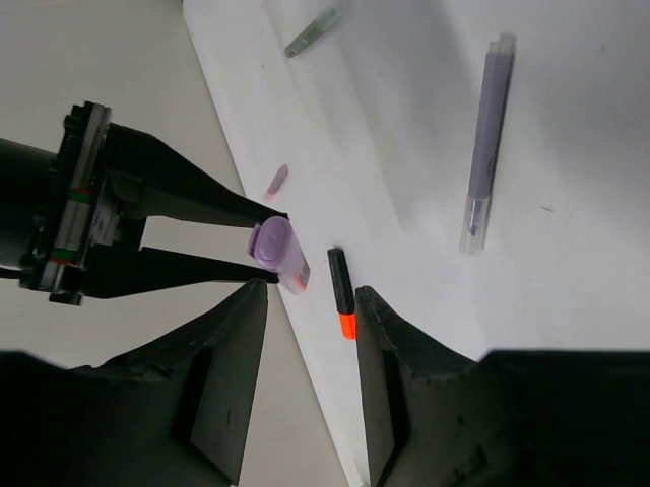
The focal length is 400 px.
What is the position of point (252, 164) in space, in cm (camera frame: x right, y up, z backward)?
(-11.7, 13.2, -64.0)

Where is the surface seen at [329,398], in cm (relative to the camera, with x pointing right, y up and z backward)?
(0.8, -25.4, -66.8)

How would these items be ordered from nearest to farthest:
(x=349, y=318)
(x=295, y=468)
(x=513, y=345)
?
(x=513, y=345) < (x=349, y=318) < (x=295, y=468)

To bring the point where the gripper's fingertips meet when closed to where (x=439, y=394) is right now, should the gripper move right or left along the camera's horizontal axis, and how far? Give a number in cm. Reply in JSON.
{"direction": "right", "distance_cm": 1.9}

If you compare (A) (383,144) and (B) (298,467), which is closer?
(A) (383,144)

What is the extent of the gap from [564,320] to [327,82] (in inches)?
10.35

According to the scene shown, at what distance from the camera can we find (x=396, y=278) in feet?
1.149

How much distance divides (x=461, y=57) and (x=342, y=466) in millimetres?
726

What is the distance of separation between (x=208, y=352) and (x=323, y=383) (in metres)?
0.625

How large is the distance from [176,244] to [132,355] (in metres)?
0.659

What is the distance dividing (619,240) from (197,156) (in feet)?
2.260

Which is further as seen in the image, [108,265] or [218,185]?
[218,185]

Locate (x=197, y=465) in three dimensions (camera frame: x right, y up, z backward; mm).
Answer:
(-25, -43, -77)

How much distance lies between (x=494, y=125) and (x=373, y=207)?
153 millimetres

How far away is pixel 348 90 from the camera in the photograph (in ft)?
1.065

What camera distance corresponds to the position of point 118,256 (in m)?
0.160

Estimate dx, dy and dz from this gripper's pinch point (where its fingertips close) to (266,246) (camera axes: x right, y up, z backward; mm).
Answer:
(-19, 17, -23)

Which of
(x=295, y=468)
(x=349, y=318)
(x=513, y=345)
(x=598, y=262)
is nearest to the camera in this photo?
(x=598, y=262)

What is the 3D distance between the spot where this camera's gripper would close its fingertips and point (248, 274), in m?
0.042

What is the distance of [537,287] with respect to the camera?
21.8 cm

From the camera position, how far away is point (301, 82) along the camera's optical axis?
397mm

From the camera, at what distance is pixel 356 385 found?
52.4cm

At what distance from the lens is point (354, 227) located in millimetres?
391

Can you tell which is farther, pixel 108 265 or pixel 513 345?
pixel 513 345

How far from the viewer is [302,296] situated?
623 millimetres

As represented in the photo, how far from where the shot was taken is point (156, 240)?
690 mm

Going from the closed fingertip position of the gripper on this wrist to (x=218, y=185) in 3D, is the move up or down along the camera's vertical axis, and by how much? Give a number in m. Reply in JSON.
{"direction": "up", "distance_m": 0.044}
